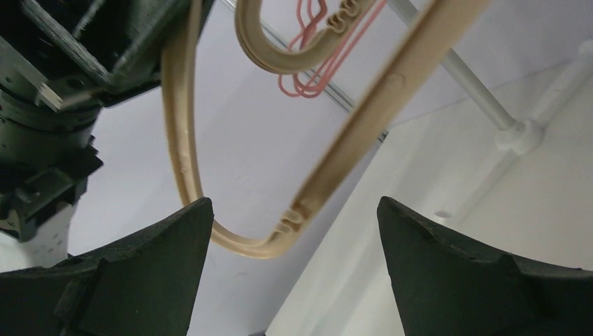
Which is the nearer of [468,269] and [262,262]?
[468,269]

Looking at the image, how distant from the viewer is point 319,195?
0.155 m

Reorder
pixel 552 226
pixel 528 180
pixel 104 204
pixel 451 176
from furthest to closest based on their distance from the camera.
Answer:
pixel 104 204 → pixel 451 176 → pixel 528 180 → pixel 552 226

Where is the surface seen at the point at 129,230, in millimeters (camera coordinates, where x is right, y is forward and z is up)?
(-433, 762, -159)

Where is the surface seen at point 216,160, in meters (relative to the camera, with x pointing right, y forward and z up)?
(-0.232, 0.847, 0.021)

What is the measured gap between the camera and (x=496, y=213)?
42.3cm

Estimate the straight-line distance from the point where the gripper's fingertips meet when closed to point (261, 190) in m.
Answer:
0.742

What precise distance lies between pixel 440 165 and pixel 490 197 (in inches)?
6.41

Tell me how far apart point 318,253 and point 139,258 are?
30.08 inches

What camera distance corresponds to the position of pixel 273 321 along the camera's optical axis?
0.761 metres

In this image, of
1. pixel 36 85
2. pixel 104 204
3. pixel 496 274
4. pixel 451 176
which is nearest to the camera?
pixel 496 274

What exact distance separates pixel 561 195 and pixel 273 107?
715 millimetres

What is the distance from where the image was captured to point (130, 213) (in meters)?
0.767

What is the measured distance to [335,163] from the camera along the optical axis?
141 mm

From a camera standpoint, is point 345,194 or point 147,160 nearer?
point 147,160

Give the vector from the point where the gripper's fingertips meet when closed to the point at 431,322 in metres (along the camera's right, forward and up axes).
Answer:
(0.042, -0.059, -0.030)

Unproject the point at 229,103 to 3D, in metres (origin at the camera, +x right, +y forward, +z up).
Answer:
(-0.201, 0.873, 0.188)

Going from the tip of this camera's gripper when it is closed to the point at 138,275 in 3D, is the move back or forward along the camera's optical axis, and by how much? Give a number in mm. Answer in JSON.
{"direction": "back", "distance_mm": 71}

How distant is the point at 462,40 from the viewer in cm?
59.6

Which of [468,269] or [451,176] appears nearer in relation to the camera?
[468,269]

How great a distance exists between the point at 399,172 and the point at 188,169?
0.638 meters

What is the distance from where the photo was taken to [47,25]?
120mm

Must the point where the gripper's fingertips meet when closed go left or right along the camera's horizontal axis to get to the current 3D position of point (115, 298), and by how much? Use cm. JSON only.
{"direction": "left", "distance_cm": 4.1}

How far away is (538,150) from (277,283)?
0.700m

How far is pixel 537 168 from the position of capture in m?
0.417

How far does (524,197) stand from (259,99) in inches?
27.53

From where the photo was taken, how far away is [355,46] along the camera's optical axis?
30.57 inches
